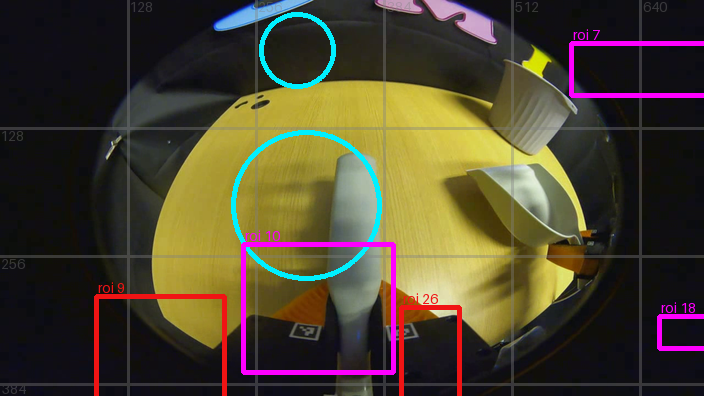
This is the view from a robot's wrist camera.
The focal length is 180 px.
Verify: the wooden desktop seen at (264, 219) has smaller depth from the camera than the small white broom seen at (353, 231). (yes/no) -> no
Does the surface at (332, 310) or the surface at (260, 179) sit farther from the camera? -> The surface at (260, 179) lies farther out.
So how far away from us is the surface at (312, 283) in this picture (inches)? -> Depth: 6.6 inches.
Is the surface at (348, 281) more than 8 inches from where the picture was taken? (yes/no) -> no
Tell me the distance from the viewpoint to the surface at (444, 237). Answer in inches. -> Somewhere near 7.6 inches.
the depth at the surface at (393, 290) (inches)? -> 4.6 inches from the camera.
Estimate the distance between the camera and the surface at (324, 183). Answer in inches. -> Roughly 9.4 inches from the viewpoint.
